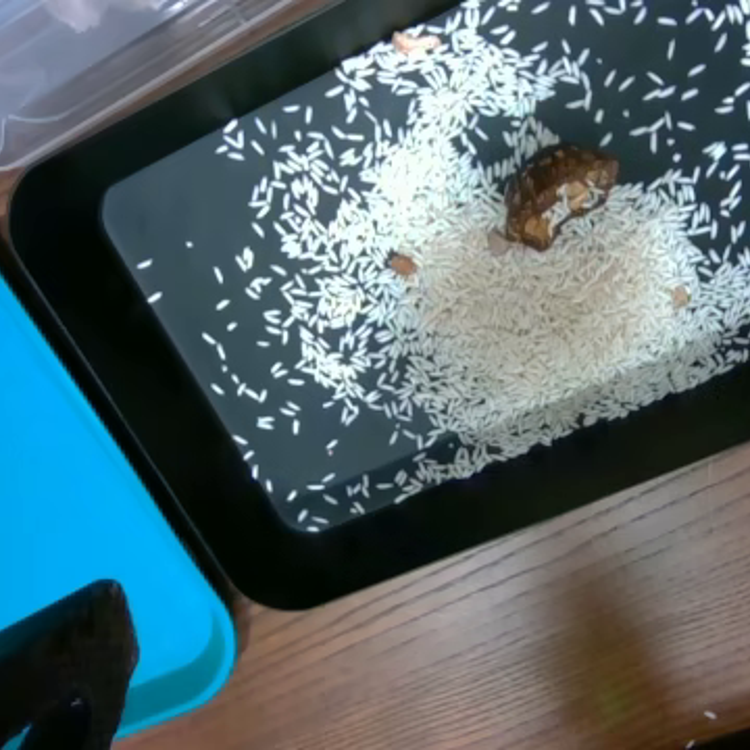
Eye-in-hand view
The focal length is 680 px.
### How far to the left or right of where the gripper is pointing is the brown food scrap at (571,173)?
About 3.9 cm to the right.

### In gripper-forward terms, how far away is the brown food scrap at (571,173) from the tips?
16.6 cm or so.

### Camera distance of the black tray at (294,569)?
It's 28.8 cm away.

### I'm the arm. In my wrist camera, how far is the brown food scrap at (571,173) above or below where I'm pointing?
Roughly 3.7 cm up.

